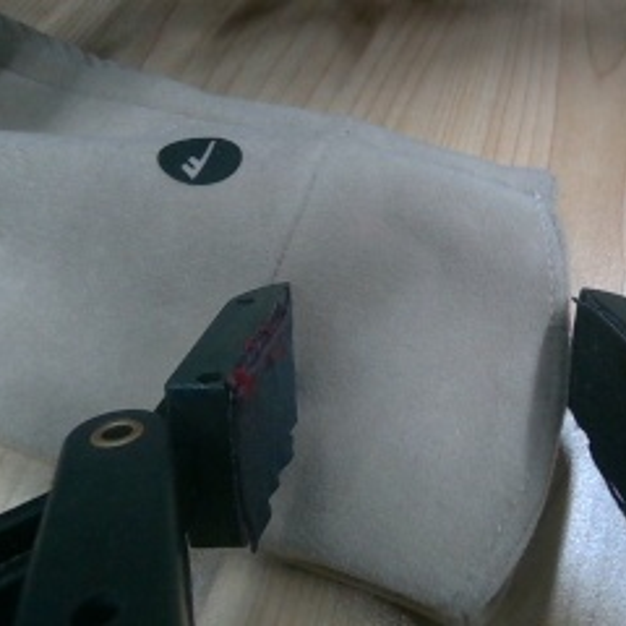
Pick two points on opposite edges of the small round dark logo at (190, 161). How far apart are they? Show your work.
Physical size: about 1.7 cm
Opposite edges: (160, 161), (241, 161)
Size in the image = 241 - 160 = 81 px
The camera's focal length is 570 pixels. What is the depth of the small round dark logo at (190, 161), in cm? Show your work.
Depth = focal length * physical size / size in the image = 570 * 1.7 / 81 = 12.0 cm
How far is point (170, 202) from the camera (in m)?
0.115
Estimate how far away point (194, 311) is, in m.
0.106
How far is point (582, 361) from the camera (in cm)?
8.9
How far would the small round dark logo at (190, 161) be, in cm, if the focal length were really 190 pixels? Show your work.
Depth = focal length * physical size / size in the image = 190 * 1.7 / 81 = 4.0 cm
